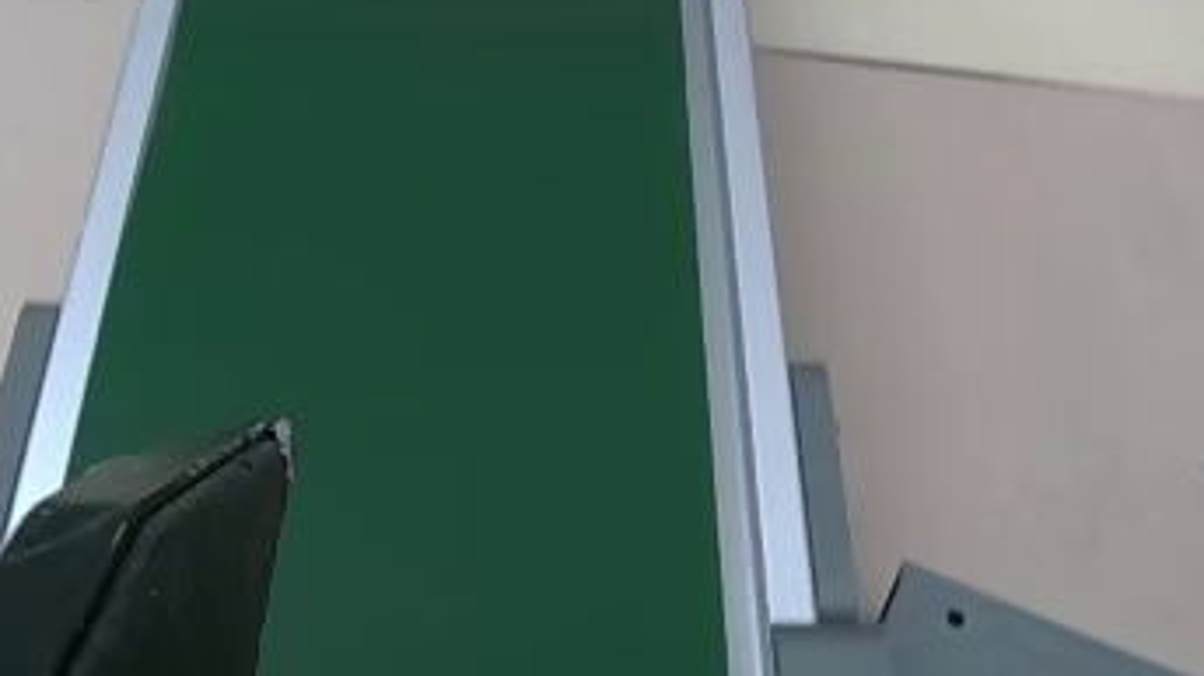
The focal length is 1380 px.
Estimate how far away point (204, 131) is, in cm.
19.1
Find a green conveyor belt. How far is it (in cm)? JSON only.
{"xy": [407, 239], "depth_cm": 18.1}
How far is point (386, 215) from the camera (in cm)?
18.3
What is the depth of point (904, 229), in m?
0.275
